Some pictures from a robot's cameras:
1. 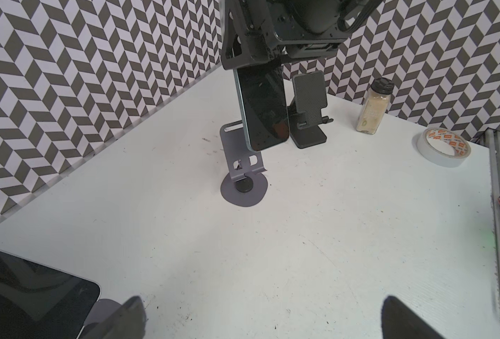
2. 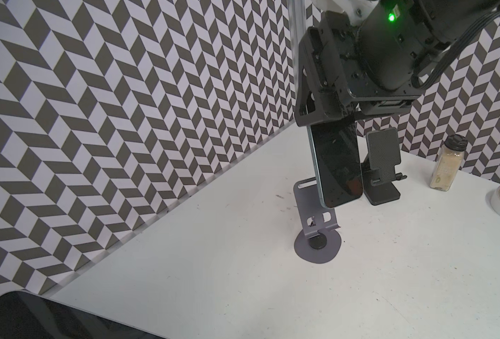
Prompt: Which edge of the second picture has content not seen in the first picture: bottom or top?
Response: top

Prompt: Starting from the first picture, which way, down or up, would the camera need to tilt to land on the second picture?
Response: up

